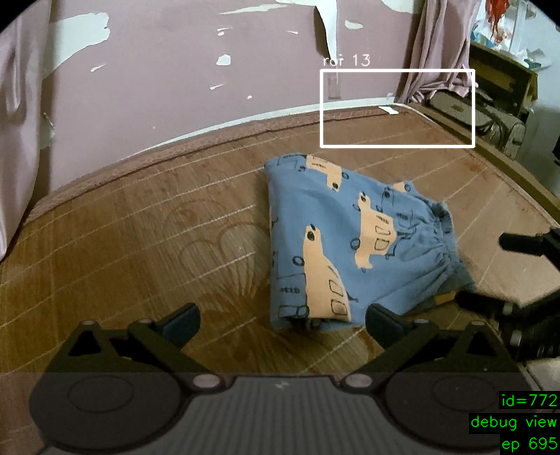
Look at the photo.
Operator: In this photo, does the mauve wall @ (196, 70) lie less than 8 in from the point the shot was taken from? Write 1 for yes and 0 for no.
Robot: 0
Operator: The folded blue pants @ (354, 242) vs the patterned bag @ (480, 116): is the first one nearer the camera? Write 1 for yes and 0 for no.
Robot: 1
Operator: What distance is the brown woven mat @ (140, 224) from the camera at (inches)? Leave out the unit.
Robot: 10.3
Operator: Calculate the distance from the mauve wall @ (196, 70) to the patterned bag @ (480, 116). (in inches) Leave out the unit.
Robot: 30.0
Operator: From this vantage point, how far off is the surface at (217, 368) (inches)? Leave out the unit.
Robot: 6.9
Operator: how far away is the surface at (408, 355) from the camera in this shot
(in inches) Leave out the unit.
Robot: 2.6
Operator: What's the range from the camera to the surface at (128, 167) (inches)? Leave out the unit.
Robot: 13.0
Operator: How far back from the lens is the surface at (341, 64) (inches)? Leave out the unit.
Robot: 20.1
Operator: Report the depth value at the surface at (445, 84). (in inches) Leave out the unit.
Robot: 24.4
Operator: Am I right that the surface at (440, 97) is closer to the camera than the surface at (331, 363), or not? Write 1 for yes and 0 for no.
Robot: 0
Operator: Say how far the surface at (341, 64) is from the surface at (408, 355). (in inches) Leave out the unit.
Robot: 25.4
